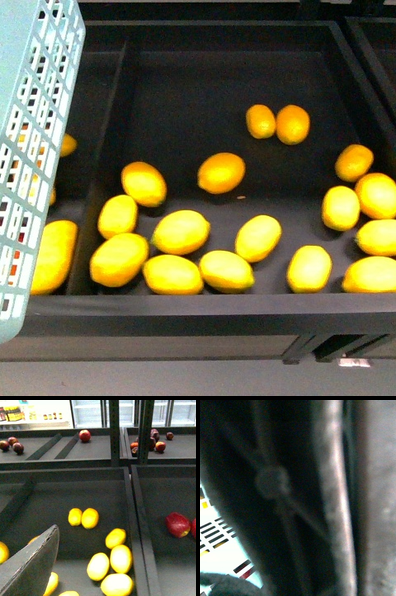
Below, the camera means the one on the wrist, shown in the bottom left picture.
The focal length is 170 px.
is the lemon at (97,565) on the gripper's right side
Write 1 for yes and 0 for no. 0
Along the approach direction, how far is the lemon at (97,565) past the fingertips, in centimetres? 24.2 cm
